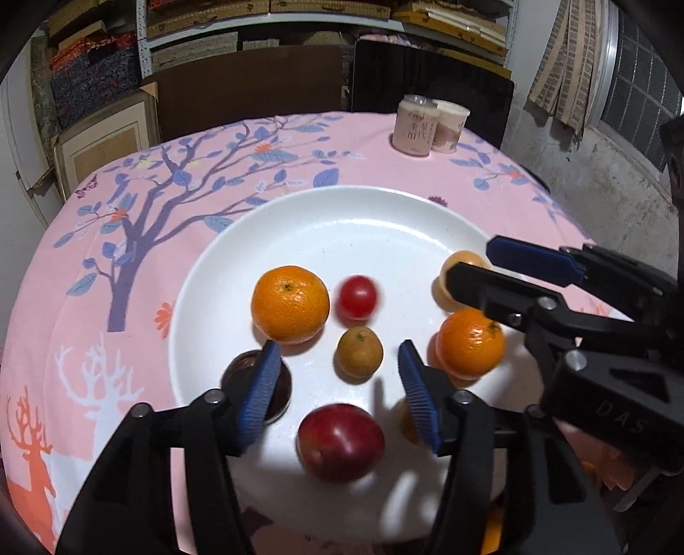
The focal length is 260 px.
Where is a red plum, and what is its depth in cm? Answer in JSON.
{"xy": [340, 442], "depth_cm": 9.5}
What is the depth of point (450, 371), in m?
0.14
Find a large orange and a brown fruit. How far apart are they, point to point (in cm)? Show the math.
Large orange: pixel (290, 304), depth ≈ 13.8 cm
Brown fruit: pixel (358, 352), depth ≈ 13.5 cm
Difference across the image ≈ 4.4 cm
Depth difference = 13.8 - 13.5 = 0.3 cm
Straight-line distance = √(difference across the image² + depth difference²) = √(4.4² + 0.3²) = 4.4 cm
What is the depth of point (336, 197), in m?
0.22
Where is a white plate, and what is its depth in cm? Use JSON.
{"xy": [342, 194], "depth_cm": 22.4}
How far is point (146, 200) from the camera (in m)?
0.26
